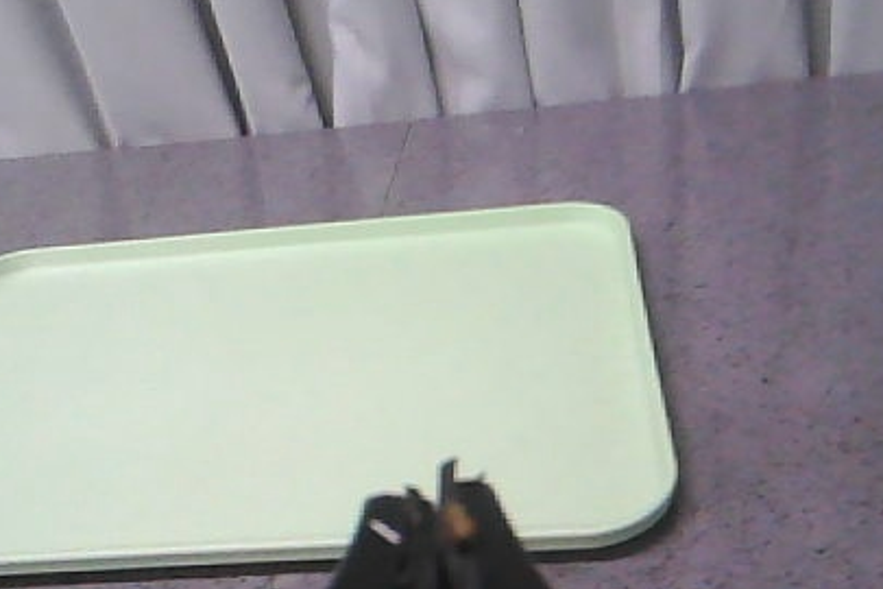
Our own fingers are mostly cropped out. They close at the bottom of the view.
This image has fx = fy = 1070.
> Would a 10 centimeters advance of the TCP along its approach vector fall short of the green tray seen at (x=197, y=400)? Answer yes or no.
Yes.
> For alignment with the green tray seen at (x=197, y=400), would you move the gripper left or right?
left
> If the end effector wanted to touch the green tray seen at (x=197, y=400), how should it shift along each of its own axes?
10.2 centimeters to the left, 15.0 centimeters down, 33.4 centimeters forward.
